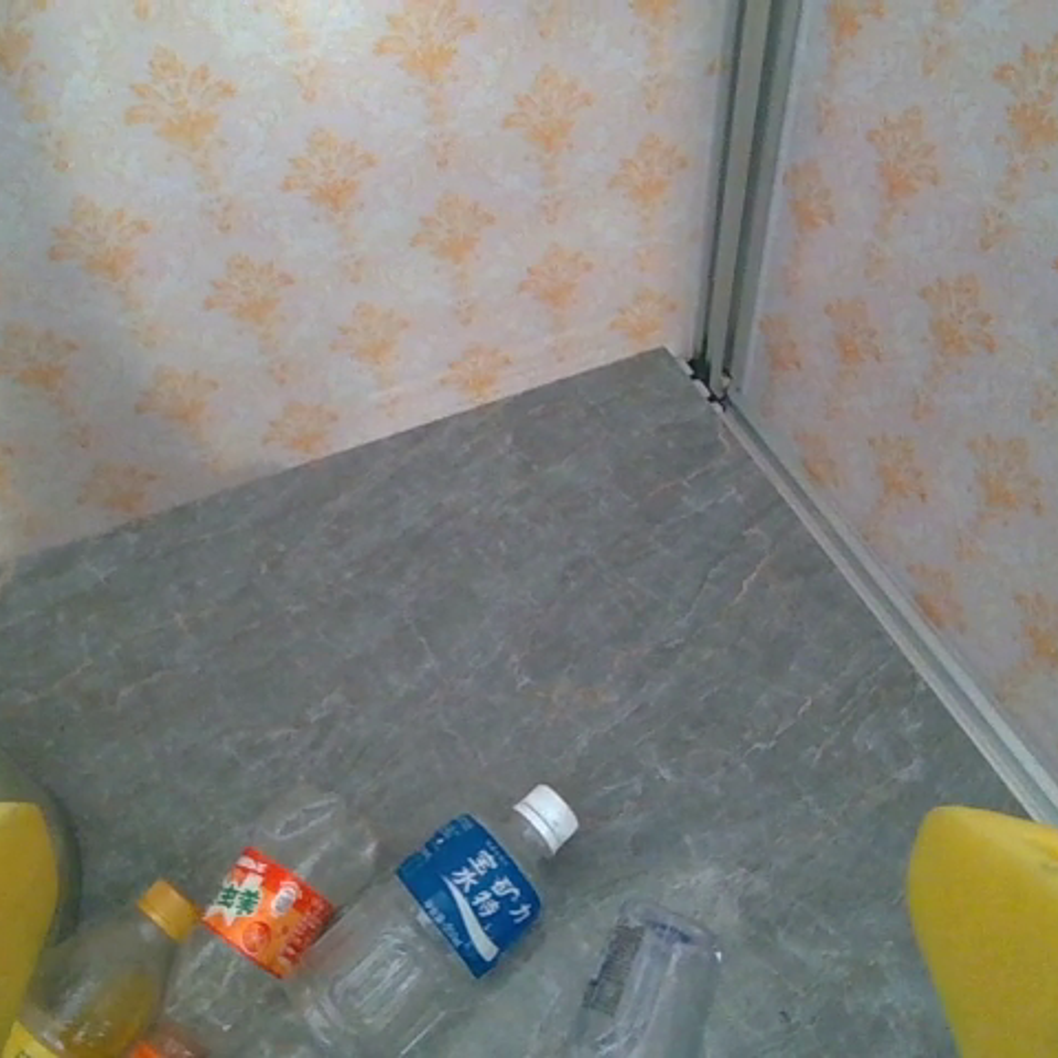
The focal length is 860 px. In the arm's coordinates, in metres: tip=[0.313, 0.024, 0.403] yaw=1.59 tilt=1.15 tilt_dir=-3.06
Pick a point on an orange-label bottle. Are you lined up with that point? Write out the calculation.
Orange-label bottle: pixel (265, 909)
Where the gripper would land if it went straight down: below the picture
Offset right in the picture ≈ -0.152 m
Offset up in the picture ≈ 0.088 m
Picture right, in the arm's axes = (cos(yaw), sin(yaw)) = (cos(1.59), sin(1.59)) = (-0.019, 1.000)
Picture up, in the arm's axes = (-sin(yaw), cos(yaw)) = (-1.000, -0.019)
Move = offset right × picture right + offset up × picture up = -0.152 × (-0.019, 1.000) + 0.088 × (-1.000, -0.019) = (-0.085, -0.154) m
Target = tip + move = (0.313, 0.024) + (-0.085, -0.154) = (0.228, -0.130) m
Length of the move = √((-0.085)² + (-0.154)²) = 0.176 m
Lined up (within 0.02 m)? 0.176 ≥ 0.02, so no
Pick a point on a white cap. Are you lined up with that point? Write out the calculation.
White cap: pixel (545, 810)
Where the gripper would land if it went straight down: below the picture
Offset right in the picture ≈ -0.015 m
Offset up in the picture ≈ 0.135 m
Picture right, in the arm's axes = (cos(yaw), sin(yaw)) = (cos(1.59), sin(1.59)) = (-0.019, 1.000)
Picture up, in the arm's axes = (-sin(yaw), cos(yaw)) = (-1.000, -0.019)
Move = offset right × picture right + offset up × picture up = -0.015 × (-0.019, 1.000) + 0.135 × (-1.000, -0.019) = (-0.135, -0.018) m
Target = tip + move = (0.313, 0.024) + (-0.135, -0.018) = (0.178, 0.006) m
Length of the move = √((-0.135)² + (-0.018)²) = 0.136 m
Lined up (within 0.02 m)? 0.136 ≥ 0.02, so no
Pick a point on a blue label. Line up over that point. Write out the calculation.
Blue label: pixel (466, 882)
Where the gripper would land if it went straight down: below the picture
Offset right in the picture ≈ -0.053 m
Offset up in the picture ≈ 0.096 m
Picture right, in the arm's axes = (cos(yaw), sin(yaw)) = (cos(1.59), sin(1.59)) = (-0.019, 1.000)
Picture up, in the arm's axes = (-sin(yaw), cos(yaw)) = (-1.000, -0.019)
Move = offset right × picture right + offset up × picture up = -0.053 × (-0.019, 1.000) + 0.096 × (-1.000, -0.019) = (-0.095, -0.055) m
Target = tip + move = (0.313, 0.024) + (-0.095, -0.055) = (0.218, -0.031) m
Length of the move = √((-0.095)² + (-0.055)²) = 0.110 m
Already lined up (within 0.02 m)? 0.110 ≥ 0.02, so no
